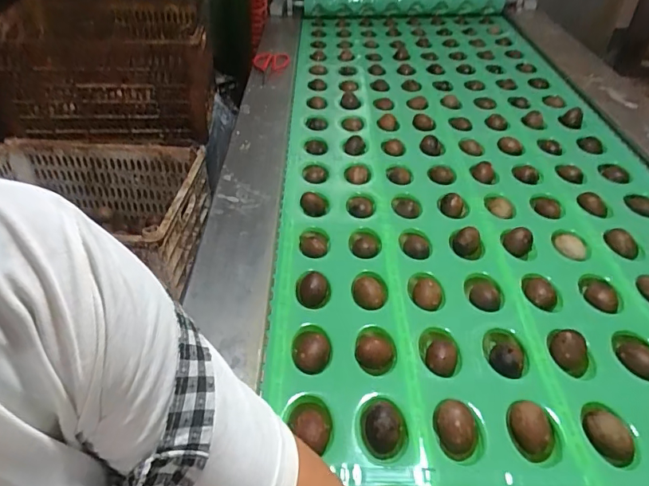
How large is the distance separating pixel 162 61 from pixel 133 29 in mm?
350

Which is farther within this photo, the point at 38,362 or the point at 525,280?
the point at 525,280

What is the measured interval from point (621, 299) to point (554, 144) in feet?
1.487

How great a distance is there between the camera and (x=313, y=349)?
579 mm

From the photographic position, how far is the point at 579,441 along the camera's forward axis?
506 mm

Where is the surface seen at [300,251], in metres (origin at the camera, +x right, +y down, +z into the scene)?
(-0.039, 0.013, 0.721)

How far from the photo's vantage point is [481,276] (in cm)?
70.6

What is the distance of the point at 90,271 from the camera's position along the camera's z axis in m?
0.206

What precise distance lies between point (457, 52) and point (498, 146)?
2.255 ft

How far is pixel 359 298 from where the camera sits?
65.5 cm

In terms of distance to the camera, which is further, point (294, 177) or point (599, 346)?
point (294, 177)

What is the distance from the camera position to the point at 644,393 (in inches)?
22.19

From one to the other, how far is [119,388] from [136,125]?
100.2 cm

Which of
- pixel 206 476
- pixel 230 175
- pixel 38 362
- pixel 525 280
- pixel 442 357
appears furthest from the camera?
pixel 230 175

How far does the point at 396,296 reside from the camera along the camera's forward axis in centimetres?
65.6

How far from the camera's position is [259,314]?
610 millimetres

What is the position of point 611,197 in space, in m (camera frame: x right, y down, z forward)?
(0.515, -0.082, 0.853)

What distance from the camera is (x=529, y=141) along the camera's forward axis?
1029mm

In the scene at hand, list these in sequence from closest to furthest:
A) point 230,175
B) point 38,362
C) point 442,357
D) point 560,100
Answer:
point 38,362 < point 442,357 < point 230,175 < point 560,100

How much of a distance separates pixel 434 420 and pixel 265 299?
0.837 feet

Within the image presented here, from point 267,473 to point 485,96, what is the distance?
1.201 m

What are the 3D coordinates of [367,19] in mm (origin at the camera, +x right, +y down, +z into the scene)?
(170, -883, 1794)

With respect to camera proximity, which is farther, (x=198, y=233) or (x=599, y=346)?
(x=198, y=233)
